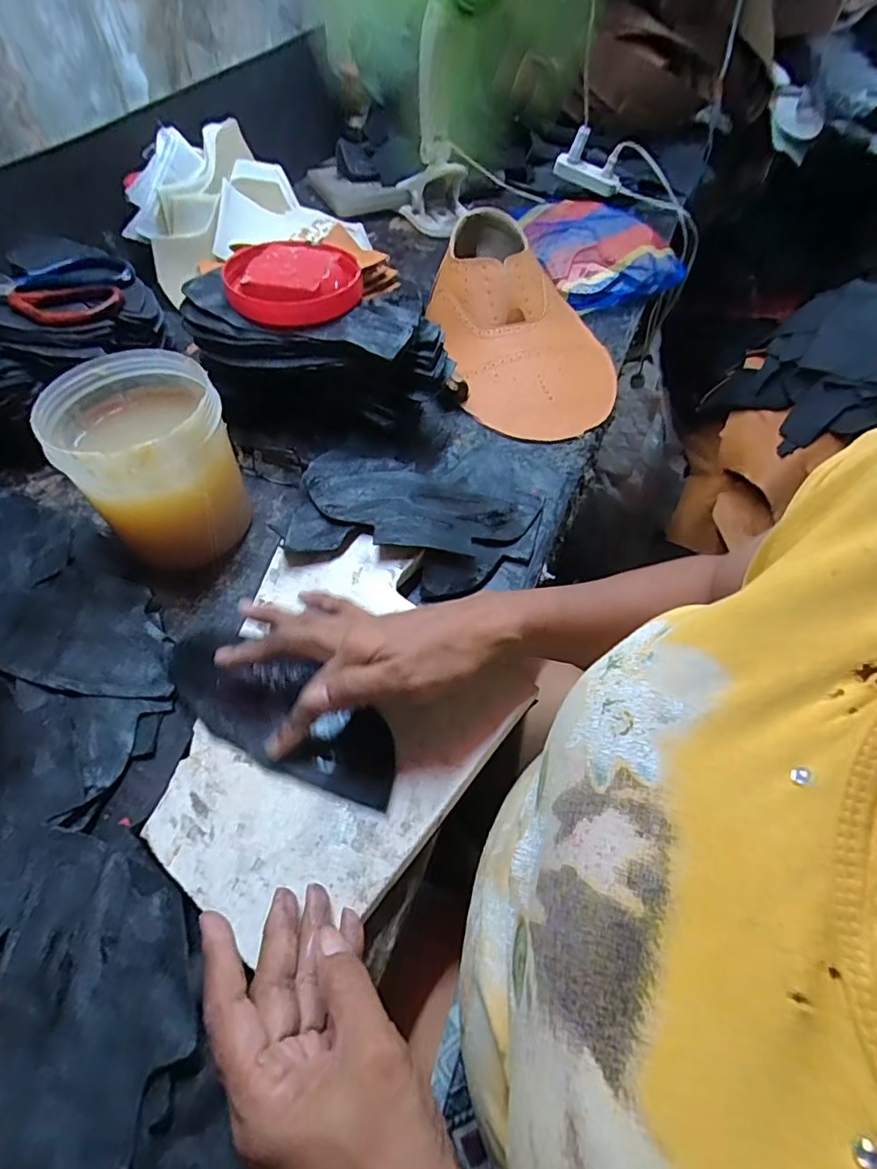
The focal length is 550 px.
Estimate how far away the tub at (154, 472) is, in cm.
43.4
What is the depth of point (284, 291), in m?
0.49
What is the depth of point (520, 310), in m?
0.56
